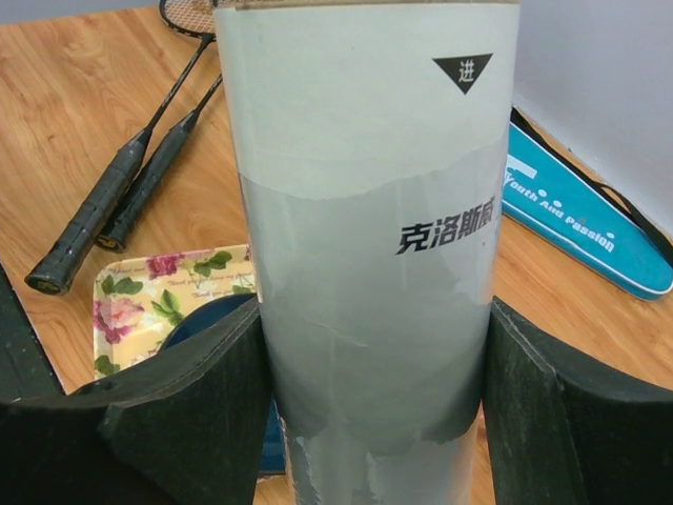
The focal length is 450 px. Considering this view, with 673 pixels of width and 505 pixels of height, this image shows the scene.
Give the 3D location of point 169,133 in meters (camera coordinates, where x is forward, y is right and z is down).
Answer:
(0.513, -0.182, -0.132)

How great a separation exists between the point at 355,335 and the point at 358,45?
0.183 ft

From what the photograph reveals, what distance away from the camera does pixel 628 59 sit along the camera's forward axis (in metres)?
0.580

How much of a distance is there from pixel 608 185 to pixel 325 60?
67.5 centimetres

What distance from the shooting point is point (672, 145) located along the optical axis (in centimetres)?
57.7

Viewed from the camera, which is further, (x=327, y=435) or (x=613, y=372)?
(x=327, y=435)

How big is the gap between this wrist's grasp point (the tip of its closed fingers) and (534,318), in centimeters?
40.1

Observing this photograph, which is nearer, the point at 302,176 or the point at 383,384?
the point at 302,176

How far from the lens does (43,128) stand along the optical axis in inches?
20.34

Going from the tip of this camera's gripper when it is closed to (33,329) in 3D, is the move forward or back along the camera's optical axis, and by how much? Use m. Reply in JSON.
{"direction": "forward", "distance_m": 0.247}

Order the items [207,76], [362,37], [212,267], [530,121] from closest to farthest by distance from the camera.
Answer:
1. [362,37]
2. [212,267]
3. [207,76]
4. [530,121]

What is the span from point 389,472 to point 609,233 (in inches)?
22.27

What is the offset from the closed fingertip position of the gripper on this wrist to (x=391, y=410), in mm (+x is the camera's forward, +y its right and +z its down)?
(-44, 6, 20)

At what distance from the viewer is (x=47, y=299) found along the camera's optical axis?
40.9 cm

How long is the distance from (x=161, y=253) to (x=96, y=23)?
397 mm

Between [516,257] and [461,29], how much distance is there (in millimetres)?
505

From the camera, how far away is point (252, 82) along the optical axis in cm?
7.8

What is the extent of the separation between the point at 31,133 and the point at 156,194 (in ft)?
0.506

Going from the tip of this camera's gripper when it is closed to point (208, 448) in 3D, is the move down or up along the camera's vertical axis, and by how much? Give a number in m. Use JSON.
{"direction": "down", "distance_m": 0.021}

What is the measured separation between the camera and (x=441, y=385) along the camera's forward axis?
10.5 centimetres

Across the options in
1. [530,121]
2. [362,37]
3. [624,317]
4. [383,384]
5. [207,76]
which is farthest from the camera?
[530,121]

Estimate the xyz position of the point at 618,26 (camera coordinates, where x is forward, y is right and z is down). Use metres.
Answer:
(0.572, 0.382, -0.305)

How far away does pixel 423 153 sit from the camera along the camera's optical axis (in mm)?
78

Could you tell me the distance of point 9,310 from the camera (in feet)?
1.302

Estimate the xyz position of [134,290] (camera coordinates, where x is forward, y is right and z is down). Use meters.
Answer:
(0.424, -0.182, 0.035)

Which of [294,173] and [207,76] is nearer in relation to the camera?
[294,173]

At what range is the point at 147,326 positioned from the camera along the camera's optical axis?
406 mm
